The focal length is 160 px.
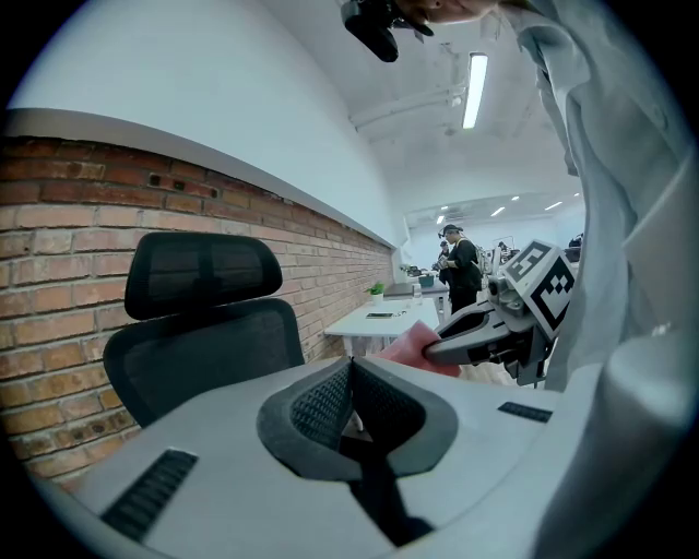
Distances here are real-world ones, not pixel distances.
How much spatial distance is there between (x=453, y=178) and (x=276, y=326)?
331.2 cm

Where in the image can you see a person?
(459, 273)

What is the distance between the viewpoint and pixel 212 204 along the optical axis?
42.1 cm

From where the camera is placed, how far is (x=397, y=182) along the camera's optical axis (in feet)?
8.826

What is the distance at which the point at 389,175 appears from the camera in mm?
2700

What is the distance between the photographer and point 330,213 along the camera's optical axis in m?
0.960

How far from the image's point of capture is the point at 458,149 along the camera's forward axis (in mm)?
2136

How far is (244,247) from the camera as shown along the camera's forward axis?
1.237 ft

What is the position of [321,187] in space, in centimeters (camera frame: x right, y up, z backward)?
(-16.0, 47.9, -79.9)

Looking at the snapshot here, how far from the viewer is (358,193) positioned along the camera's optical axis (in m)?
1.295

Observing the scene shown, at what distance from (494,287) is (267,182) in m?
0.735

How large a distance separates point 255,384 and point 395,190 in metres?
3.234

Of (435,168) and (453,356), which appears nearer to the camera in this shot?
(453,356)

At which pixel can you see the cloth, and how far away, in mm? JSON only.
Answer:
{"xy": [406, 347], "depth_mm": 183}

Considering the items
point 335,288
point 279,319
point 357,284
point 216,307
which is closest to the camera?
point 216,307

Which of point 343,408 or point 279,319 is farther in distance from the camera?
point 279,319

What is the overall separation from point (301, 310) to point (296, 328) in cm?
23.1

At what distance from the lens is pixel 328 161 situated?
2.914ft

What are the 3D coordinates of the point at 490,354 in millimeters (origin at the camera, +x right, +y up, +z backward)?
(155, -85, -142)
